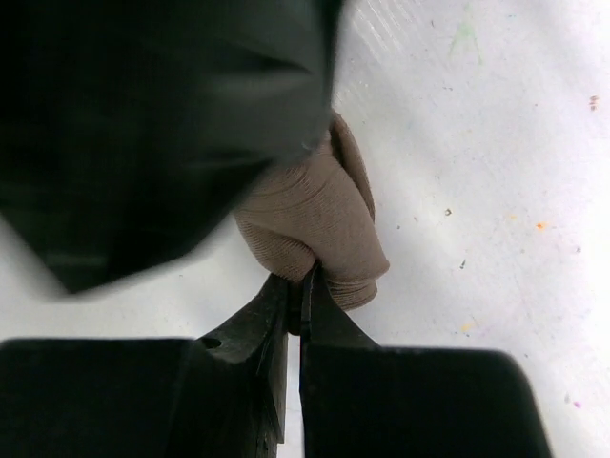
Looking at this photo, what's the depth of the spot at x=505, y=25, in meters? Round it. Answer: 0.15 meters
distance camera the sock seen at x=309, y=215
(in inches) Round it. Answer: 5 inches
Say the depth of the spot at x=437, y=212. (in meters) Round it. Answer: 0.16 meters
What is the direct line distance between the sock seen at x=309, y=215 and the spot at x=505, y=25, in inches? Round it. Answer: 4 inches
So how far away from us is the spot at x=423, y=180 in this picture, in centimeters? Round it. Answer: 16 centimeters
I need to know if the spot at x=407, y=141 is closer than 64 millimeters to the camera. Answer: No
